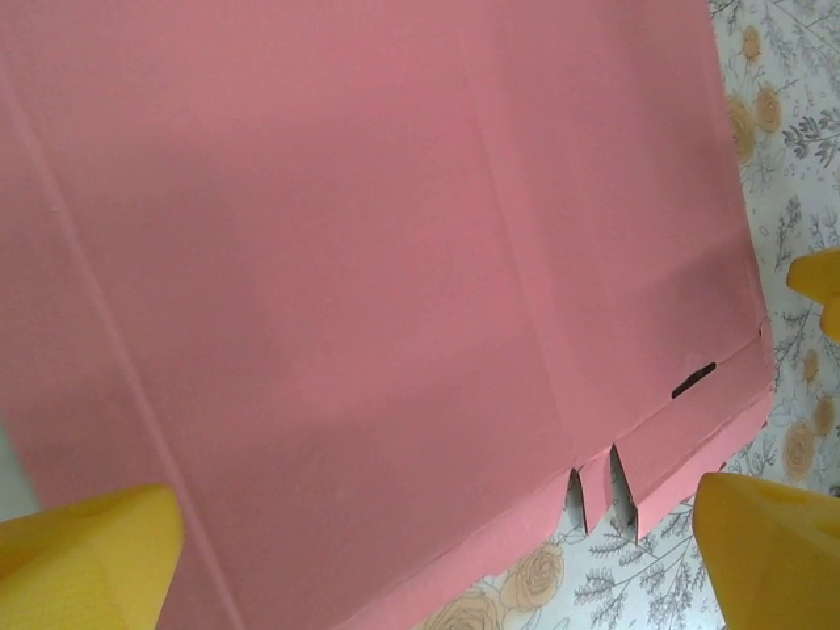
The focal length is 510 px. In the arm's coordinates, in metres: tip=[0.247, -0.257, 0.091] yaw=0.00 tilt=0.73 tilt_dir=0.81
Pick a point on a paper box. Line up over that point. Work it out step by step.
Paper box: pixel (357, 269)
Where the gripper would land: (305, 439)
Gap right in the picture ≈ 0.017 m
Gap up in the picture ≈ 0.054 m
Picture right, in the arm's axes = (cos(yaw), sin(yaw)) = (cos(0.00), sin(0.00)) = (1.000, 0.000)
Picture up, in the arm's axes = (-sin(yaw), cos(yaw)) = (0.000, 1.000)
Move = gap right × picture right + gap up × picture up = 0.017 × (1.000, 0.000) + 0.054 × (0.000, 1.000) = (0.017, 0.054) m
Target = tip + move = (0.247, -0.257) + (0.017, 0.054) = (0.264, -0.203) m
Length of the move = √(0.017² + 0.054²) = 0.057 m
Lined up to begin with (within 0.02 m)? 0.057 ≥ 0.02, so no
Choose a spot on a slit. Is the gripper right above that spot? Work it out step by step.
Slit: pixel (706, 370)
Where the gripper would land: (305, 439)
Gap right in the picture ≈ 0.214 m
Gap up in the picture ≈ 0.013 m
Picture right, in the arm's axes = (cos(yaw), sin(yaw)) = (cos(0.00), sin(0.00)) = (1.000, 0.000)
Picture up, in the arm's axes = (-sin(yaw), cos(yaw)) = (0.000, 1.000)
Move = gap right × picture right + gap up × picture up = 0.214 × (1.000, 0.000) + 0.013 × (0.000, 1.000) = (0.214, 0.013) m
Target = tip + move = (0.247, -0.257) + (0.214, 0.013) = (0.461, -0.244) m
Length of the move = √(0.214² + 0.013²) = 0.214 m
Lined up (within 0.02 m)? 0.214 ≥ 0.02, so no
